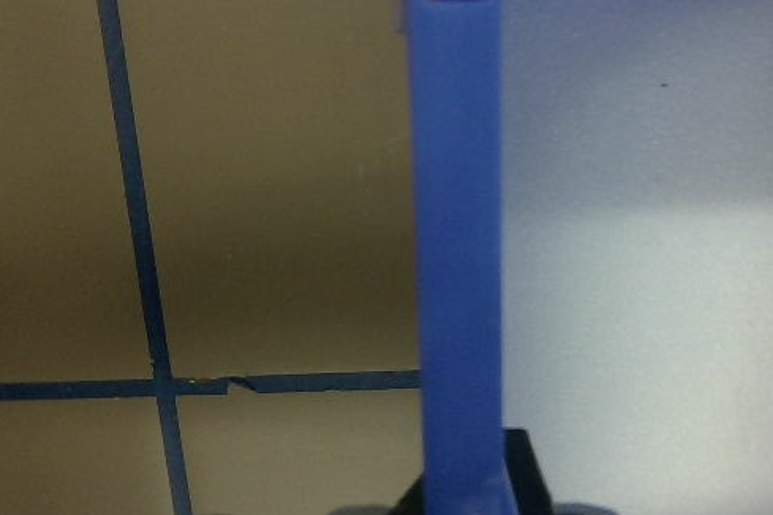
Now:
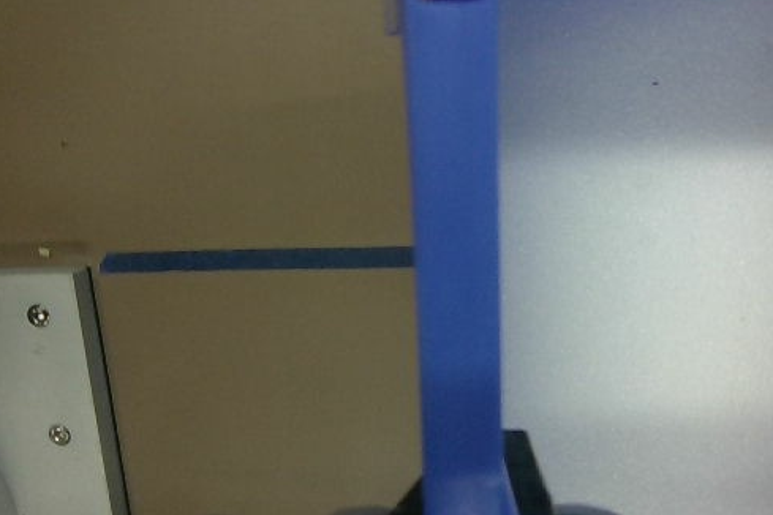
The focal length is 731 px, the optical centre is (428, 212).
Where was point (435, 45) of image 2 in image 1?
moved
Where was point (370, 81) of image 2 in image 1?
out of view
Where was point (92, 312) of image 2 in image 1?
out of view
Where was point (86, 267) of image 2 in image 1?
out of view
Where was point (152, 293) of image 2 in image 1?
out of view
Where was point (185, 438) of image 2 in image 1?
out of view
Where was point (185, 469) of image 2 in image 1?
out of view
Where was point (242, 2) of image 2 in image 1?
out of view
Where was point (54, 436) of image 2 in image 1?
out of view
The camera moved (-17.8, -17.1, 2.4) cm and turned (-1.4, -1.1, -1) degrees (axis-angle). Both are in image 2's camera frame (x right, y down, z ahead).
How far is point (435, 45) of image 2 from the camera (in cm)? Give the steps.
In image 1: it moved, so can't triangulate
Depth ≈ 8.9 cm
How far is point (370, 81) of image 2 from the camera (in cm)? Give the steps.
In image 1: out of view, so can't triangulate
Depth ≈ 31.5 cm
